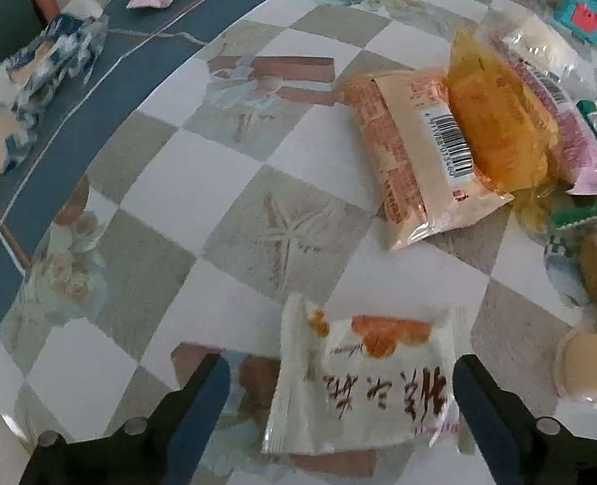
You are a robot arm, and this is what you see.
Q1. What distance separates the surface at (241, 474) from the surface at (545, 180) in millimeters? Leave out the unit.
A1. 203

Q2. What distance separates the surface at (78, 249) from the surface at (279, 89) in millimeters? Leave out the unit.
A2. 155

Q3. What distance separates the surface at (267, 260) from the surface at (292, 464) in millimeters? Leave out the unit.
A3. 92

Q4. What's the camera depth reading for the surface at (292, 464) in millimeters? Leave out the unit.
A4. 118

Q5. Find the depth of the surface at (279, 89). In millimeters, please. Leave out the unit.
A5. 196

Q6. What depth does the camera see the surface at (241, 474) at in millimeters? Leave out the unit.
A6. 117

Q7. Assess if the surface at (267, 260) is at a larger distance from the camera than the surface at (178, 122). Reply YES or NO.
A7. NO

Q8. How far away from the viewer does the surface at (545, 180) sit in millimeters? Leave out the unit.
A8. 134

